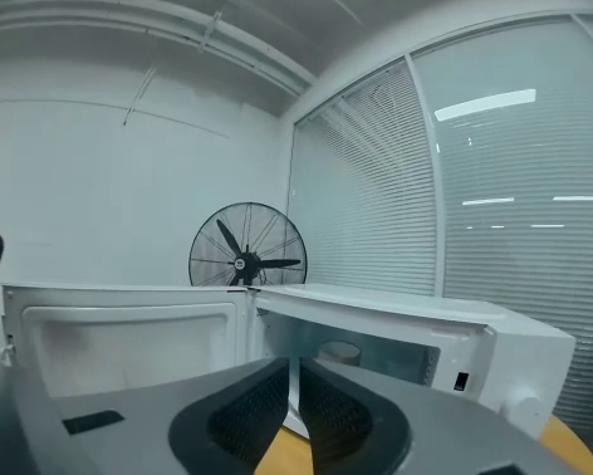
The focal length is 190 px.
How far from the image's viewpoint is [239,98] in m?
1.696

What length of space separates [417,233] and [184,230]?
1457 mm

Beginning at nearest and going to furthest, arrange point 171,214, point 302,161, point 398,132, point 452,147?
point 452,147, point 398,132, point 171,214, point 302,161

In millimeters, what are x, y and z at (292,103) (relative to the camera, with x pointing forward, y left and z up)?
(1799, 41, 1388)

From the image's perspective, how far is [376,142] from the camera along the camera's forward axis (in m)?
1.015

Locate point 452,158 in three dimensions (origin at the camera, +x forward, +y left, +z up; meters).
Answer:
(0.680, -0.675, 0.363)

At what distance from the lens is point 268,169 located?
69.05 inches

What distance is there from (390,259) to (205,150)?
1.576 metres

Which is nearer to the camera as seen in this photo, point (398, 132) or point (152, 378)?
point (152, 378)

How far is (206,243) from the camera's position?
117.5cm

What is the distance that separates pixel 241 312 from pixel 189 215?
1.285 metres

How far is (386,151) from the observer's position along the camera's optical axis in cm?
95.8

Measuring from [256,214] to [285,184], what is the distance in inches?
21.27

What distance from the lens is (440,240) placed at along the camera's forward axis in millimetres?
675

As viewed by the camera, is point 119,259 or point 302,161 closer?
point 119,259

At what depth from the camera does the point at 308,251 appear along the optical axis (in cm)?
129.0

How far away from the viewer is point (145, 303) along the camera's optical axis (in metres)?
0.190

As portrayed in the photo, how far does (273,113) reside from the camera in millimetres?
1899

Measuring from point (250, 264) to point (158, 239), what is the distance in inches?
28.11

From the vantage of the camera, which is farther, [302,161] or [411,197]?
[302,161]

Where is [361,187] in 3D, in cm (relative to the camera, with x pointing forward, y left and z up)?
(105.0, -36.4, 28.6)

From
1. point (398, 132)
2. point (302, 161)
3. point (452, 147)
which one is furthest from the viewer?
point (302, 161)

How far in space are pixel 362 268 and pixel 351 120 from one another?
0.990 meters
